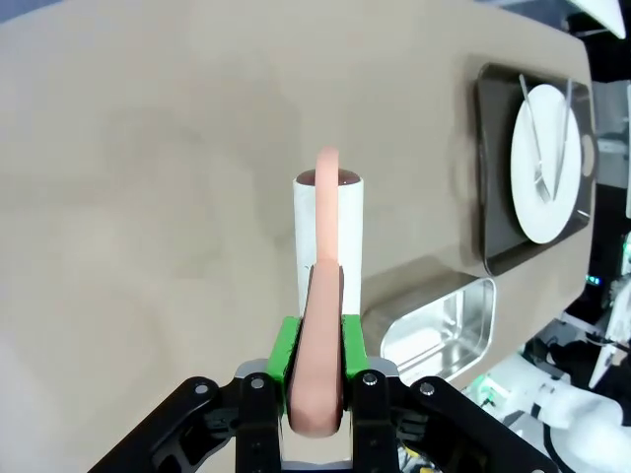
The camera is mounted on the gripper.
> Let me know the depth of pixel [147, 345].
~298 mm.
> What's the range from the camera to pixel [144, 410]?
~307 mm.
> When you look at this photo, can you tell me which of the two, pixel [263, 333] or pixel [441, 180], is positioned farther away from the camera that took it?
Pixel [441, 180].
